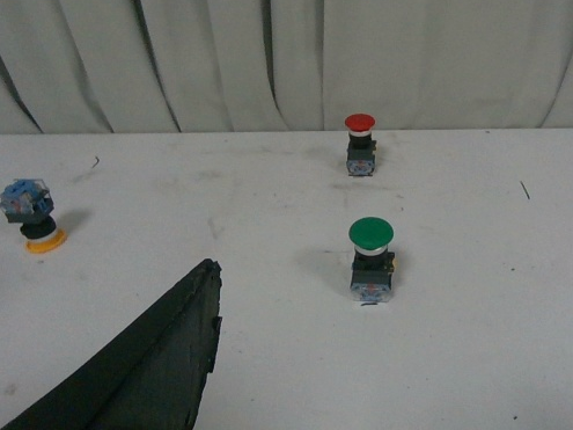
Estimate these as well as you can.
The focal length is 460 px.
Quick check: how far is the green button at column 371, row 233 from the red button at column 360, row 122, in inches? 8.3
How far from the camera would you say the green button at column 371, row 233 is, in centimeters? 39.5
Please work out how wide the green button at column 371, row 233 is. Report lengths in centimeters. 3.8
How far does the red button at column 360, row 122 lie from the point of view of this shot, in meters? 0.576
